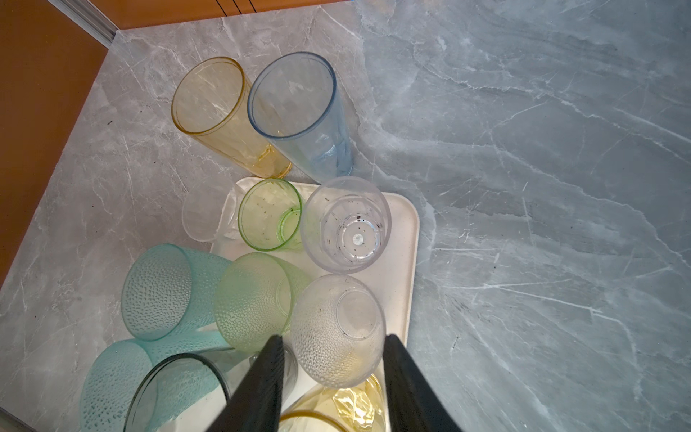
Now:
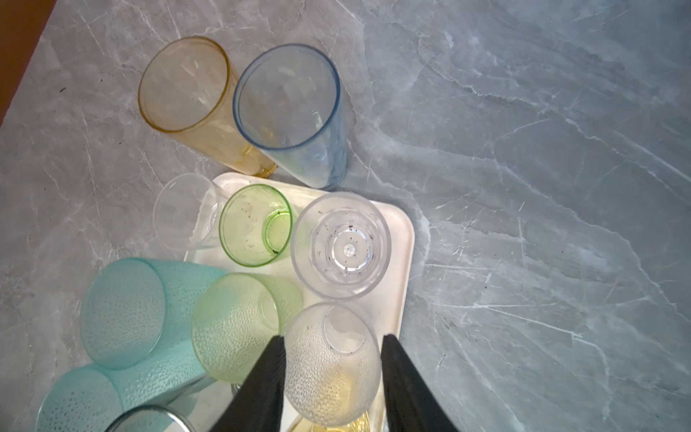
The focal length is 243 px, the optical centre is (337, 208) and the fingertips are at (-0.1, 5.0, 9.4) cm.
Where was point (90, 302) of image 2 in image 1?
[129, 285]
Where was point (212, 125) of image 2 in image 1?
[230, 126]
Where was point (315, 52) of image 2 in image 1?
[315, 56]
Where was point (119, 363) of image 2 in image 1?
[153, 335]
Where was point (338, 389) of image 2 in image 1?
[350, 364]
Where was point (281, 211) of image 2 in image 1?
[294, 208]
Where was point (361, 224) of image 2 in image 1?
[368, 213]
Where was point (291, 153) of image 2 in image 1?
[295, 142]
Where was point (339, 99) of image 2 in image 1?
[336, 91]
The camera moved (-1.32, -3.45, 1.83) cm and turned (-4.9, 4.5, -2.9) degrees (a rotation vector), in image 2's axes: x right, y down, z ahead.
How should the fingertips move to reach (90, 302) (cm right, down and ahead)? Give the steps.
In image 1: (129, 285)
Lens distortion: small
Without the rotation = (129, 285) rotated by (4.9, -4.5, 2.9) degrees = (95, 256)
Parallax in y = 256 - 302 = -46 px
Pixels from centre = 256 - 208 = 48 px
Depth = (focal length * move down - pixels from centre * move ahead) / parallax = (243 * (-3.45) - 48 * 1.83) / (-46) = (-838.35 - 87.84) / (-46) = -926.19 / (-46) = 20.1 cm
Right of the camera ≈ -20.5 cm
Down from the camera ≈ 7.3 cm
From the fingertips = (right, down, depth) - fingertips = (-20.5, 7.3, 20.1) - (-0.1, 5.0, 9.4) = (-20.4, 2.3, 10.7) cm
Between the fingers? no
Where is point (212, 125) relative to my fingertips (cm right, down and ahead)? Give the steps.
In image 1: (230, 126)
Lens distortion: small
Without the rotation = (230, 126) rotated by (4.9, -4.5, 2.9) degrees = (207, 92)
Parallax in y = 92 - 125 = -33 px
Pixels from centre = 92 - 208 = -116 px
Depth = (focal length * move down - pixels from centre * move ahead) / parallax = (243 * (-3.45) - (-116) * 1.83) / (-33) = (-838.35 - (-212.28)) / (-33) = -626.07 / (-33) = 19.0 cm
Right of the camera ≈ -9.8 cm
Down from the camera ≈ -6.1 cm
From the fingertips = (right, down, depth) - fingertips = (-9.8, -6.1, 19.0) - (-0.1, 5.0, 9.4) = (-9.7, -11.1, 9.6) cm
Between the fingers? no
